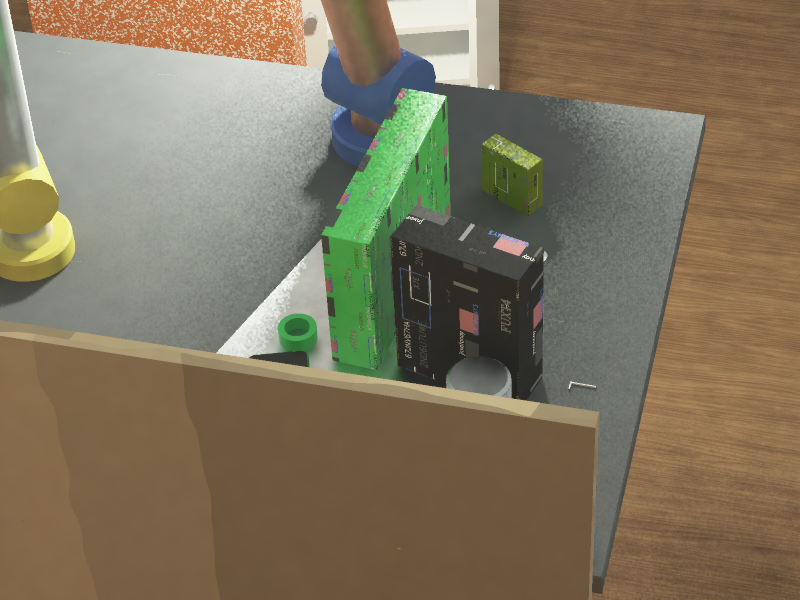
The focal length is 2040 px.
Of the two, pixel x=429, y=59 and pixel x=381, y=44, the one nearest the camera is pixel x=381, y=44.
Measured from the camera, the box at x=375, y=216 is 7.8 feet away.
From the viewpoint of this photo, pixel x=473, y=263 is 7.5 feet away.
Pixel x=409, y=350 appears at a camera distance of 8.0 feet.
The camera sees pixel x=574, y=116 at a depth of 9.2 feet.
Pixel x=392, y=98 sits 8.7 feet from the camera.
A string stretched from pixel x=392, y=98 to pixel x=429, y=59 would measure 5.1 feet.
